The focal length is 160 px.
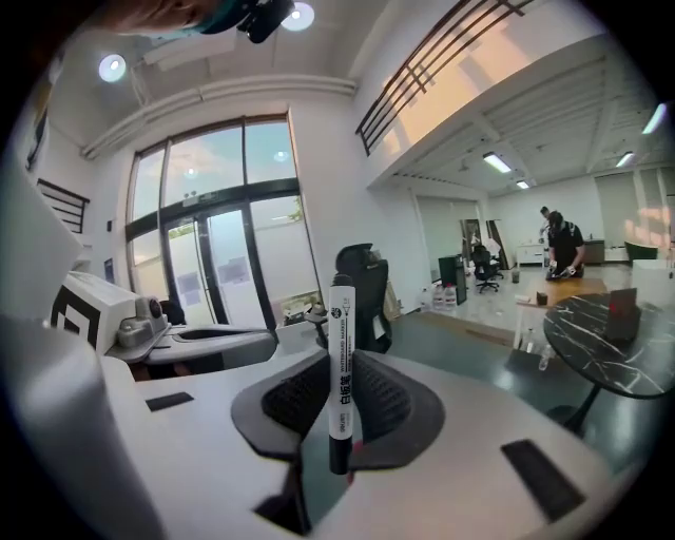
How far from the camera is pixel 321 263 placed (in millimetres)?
2680

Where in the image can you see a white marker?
(341, 369)

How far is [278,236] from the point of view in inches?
106.21

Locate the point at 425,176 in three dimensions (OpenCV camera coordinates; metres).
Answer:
(2.089, -2.238, 3.308)

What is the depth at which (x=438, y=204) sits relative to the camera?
150.36 inches

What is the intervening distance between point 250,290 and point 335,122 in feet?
12.412

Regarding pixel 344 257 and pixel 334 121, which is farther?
pixel 334 121

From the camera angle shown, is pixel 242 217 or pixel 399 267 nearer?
pixel 242 217

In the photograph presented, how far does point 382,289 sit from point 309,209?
2.006 meters

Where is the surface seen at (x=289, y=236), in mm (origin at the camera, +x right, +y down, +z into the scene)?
(-908, -562, 2755)

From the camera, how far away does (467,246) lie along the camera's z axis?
4.444m

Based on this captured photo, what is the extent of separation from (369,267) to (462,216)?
5204 mm

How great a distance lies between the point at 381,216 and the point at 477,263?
286.7 centimetres

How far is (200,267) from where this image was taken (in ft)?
7.632

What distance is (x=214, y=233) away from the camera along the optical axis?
239.2 cm

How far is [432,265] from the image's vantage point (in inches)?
145.88

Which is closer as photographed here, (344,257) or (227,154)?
(344,257)

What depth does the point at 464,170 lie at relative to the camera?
2.155 metres
